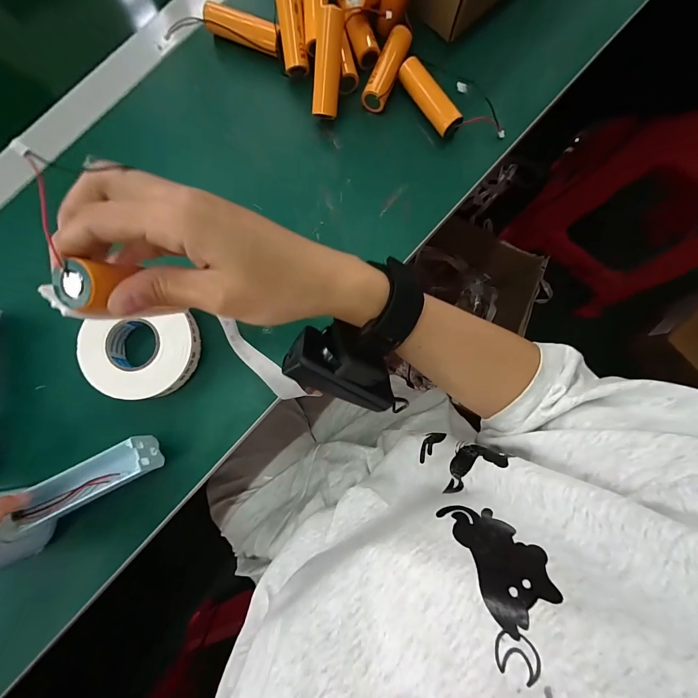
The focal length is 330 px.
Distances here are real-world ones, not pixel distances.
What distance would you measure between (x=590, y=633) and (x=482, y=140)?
0.354 meters

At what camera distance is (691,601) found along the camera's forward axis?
4.69 inches

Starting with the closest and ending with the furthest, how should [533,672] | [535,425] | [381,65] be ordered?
[533,672] < [535,425] < [381,65]

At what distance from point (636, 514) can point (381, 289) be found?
6.04 inches

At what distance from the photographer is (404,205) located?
0.977 ft

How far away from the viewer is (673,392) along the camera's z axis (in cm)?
19.4

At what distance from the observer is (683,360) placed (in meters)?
0.860

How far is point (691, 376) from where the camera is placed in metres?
0.847

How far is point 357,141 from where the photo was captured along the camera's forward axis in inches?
12.07

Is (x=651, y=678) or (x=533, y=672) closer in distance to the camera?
(x=651, y=678)

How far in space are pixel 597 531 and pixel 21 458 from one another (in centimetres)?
40.5

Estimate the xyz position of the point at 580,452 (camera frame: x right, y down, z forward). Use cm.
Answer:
(13.3, 6.0, 18.9)

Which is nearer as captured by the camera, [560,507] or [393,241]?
[560,507]

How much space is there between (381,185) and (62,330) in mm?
310

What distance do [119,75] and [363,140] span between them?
24.8cm

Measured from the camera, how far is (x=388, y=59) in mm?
294

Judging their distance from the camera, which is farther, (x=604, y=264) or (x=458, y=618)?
(x=604, y=264)

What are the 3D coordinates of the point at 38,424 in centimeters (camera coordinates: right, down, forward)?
(-26.7, 6.5, 28.2)

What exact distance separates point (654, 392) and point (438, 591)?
0.568 feet

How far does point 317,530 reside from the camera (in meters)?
0.311

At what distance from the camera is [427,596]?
0.547 ft

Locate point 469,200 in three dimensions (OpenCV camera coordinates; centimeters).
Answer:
(38.9, -47.8, 106.2)

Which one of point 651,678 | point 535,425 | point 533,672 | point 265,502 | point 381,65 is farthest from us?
point 265,502
